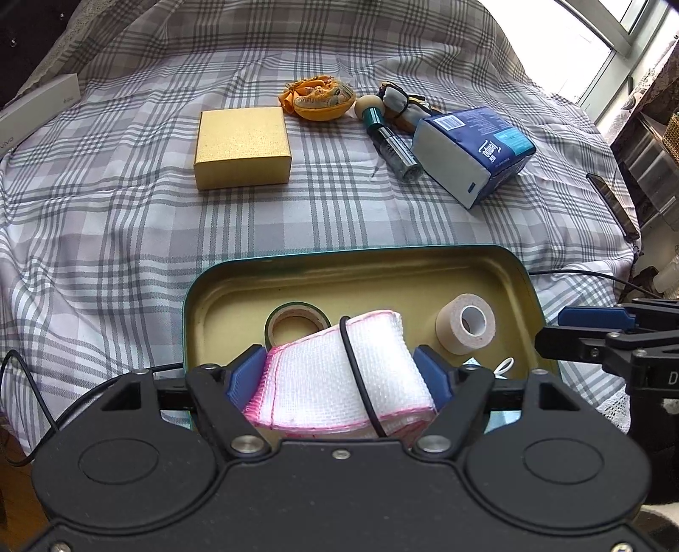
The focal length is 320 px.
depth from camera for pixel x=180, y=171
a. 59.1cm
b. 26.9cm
b
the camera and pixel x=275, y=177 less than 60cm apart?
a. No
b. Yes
b
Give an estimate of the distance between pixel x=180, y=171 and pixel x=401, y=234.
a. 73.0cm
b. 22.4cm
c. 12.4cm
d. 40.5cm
b
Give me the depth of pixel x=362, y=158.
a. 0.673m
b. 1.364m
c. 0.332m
c
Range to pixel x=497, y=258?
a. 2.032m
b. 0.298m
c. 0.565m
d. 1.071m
b
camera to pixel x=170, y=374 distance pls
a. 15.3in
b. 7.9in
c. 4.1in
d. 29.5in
b
